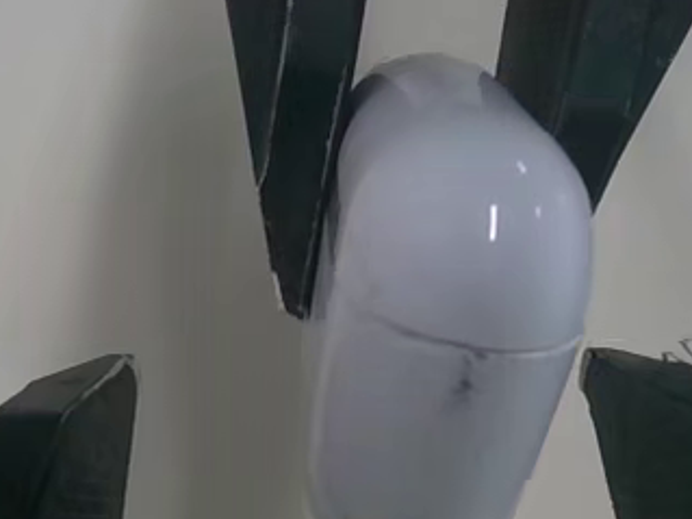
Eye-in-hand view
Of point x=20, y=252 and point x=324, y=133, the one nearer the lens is point x=324, y=133.
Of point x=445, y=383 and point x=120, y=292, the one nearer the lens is point x=445, y=383.
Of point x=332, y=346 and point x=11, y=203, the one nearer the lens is point x=332, y=346.
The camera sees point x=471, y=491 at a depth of 0.076 metres.
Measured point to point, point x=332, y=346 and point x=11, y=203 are 0.163 metres apart.
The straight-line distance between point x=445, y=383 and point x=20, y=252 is 0.161 metres.
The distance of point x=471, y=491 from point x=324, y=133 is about 0.036 metres.
